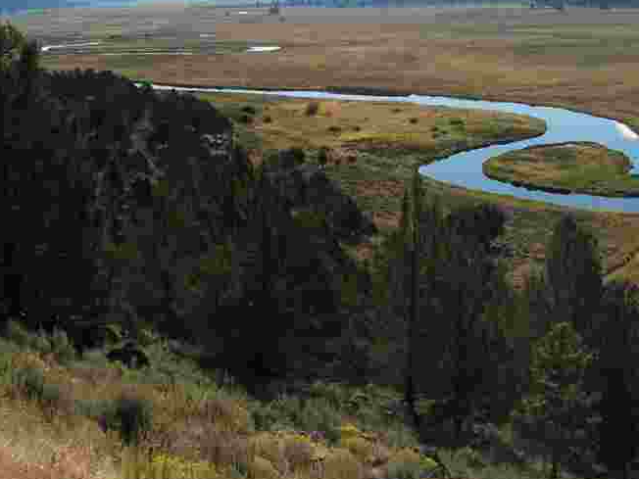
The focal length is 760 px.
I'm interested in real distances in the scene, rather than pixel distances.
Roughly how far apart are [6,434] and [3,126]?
1432cm

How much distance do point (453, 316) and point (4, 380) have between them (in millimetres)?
18699

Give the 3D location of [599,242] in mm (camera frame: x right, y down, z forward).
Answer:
(20378, 224, 58208)

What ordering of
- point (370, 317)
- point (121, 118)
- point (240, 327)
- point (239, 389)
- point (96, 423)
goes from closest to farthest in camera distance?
point (96, 423)
point (239, 389)
point (240, 327)
point (370, 317)
point (121, 118)

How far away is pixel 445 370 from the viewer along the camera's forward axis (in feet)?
86.9

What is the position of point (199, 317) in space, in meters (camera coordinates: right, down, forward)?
(-4.18, 2.73, 26.30)

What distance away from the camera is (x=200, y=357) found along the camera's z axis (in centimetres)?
2475

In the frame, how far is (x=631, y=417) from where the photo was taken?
3072cm

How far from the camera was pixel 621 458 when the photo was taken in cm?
3079

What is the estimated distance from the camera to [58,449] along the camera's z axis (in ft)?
23.9

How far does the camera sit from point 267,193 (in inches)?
1090

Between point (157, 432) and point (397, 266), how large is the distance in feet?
60.9

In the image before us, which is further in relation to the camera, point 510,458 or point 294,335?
point 294,335

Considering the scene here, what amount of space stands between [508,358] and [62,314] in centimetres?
1573

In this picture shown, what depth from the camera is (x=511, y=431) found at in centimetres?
2706

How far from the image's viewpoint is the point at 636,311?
36.0 metres

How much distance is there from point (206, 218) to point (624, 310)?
1907cm

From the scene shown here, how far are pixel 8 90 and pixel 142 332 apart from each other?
879 cm

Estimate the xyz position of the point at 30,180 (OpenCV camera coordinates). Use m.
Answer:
(-7.84, -1.60, 20.15)

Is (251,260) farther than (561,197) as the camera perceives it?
No

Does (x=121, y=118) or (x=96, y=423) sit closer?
(x=96, y=423)

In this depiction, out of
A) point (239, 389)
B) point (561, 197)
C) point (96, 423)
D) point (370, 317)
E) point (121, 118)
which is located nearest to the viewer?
point (96, 423)

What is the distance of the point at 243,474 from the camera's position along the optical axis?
34.5 feet
